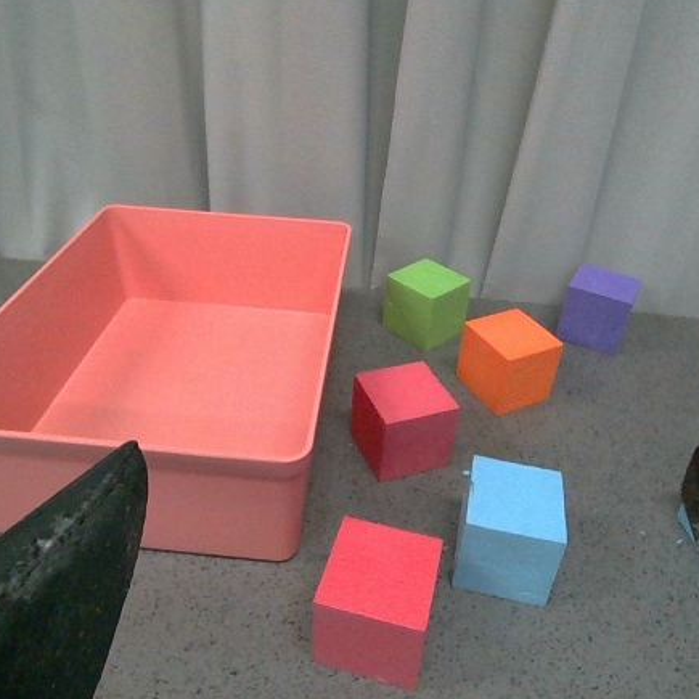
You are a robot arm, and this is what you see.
The orange cube at pixel (510, 357) within 30 cm of the fingers' ends?

No.

